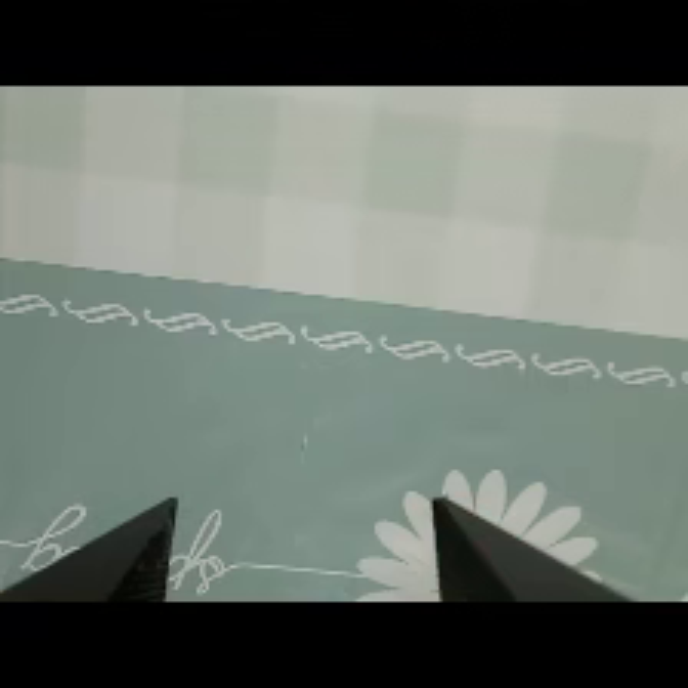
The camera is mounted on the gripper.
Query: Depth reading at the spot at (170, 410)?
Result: Somewhere near 33 centimeters.
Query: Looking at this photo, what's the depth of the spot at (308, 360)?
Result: 33 centimeters or so.
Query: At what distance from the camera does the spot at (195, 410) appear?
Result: Its depth is about 33 centimeters.
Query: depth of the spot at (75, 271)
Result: That's 31 centimeters.
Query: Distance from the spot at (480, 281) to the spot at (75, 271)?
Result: I'd say 18 centimeters.
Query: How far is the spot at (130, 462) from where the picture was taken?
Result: Maybe 34 centimeters.
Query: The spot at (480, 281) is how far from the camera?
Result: Depth: 32 centimeters.
